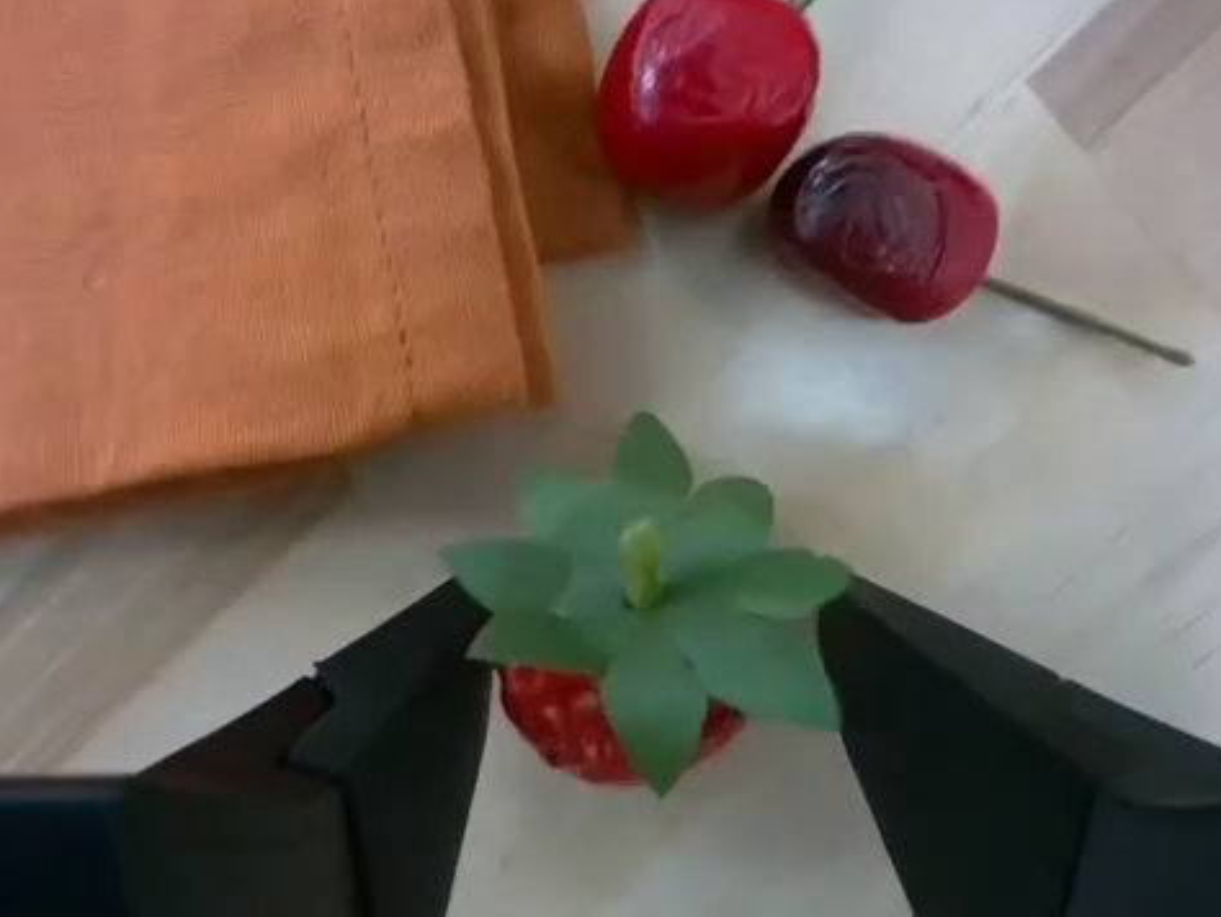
1. Compute the real length of the red fruit at [882, 220]. (in millimeters) No need to be exact. Tell me briefly.
25 millimetres.
2. what is distance of the red fruit at [882, 220] to the camera
(in millimeters) No need to be exact. Answer in a sentence.
The red fruit at [882, 220] sits about 90 millimetres away.
3. What's the actual width across the red fruit at [882, 220], in millimeters? No need to be exact. Tell me briefly.
Probably around 17 millimetres.
